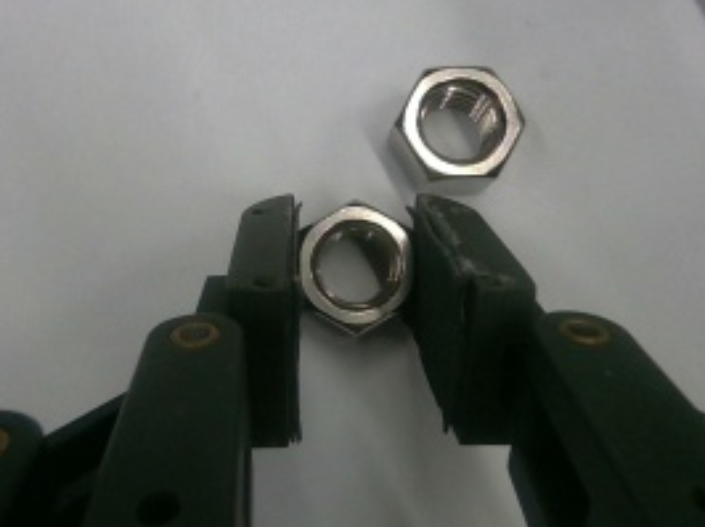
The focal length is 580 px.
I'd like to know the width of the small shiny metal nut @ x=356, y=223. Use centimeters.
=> About 1.8 centimetres.
